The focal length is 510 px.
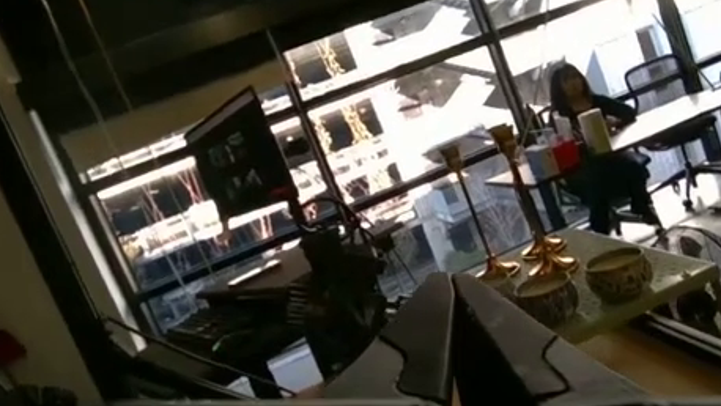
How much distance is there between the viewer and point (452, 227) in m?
4.14

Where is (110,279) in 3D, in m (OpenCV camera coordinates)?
(-1.821, 0.561, 3.919)

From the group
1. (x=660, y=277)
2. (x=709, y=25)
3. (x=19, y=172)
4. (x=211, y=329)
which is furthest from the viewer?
(x=709, y=25)

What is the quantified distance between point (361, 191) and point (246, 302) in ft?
8.93

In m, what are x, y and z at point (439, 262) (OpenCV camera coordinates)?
(0.652, 0.480, 4.113)

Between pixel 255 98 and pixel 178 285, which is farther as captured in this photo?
pixel 178 285

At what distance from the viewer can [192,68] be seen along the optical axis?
4.03 metres

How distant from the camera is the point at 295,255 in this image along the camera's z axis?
5.478 ft

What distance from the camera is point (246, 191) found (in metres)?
1.68

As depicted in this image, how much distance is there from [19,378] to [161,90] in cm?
221.8

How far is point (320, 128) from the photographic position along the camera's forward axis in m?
4.11

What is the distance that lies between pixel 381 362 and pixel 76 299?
2.684 ft

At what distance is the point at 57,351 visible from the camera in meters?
3.63

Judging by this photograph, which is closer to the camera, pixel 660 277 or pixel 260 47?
pixel 660 277

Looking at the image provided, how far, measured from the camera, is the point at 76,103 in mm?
3978

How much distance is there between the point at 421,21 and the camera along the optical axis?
4.10 metres

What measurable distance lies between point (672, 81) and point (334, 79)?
2.92m

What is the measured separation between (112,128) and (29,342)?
5.240 feet

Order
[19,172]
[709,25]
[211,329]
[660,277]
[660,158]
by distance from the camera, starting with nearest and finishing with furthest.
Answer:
[660,277] < [19,172] < [211,329] < [660,158] < [709,25]

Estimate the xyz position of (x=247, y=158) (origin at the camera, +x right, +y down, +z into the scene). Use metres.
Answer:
(-0.342, -0.138, 1.610)

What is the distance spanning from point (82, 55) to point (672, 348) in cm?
420.6

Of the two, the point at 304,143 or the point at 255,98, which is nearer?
the point at 255,98

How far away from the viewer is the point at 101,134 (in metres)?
4.03
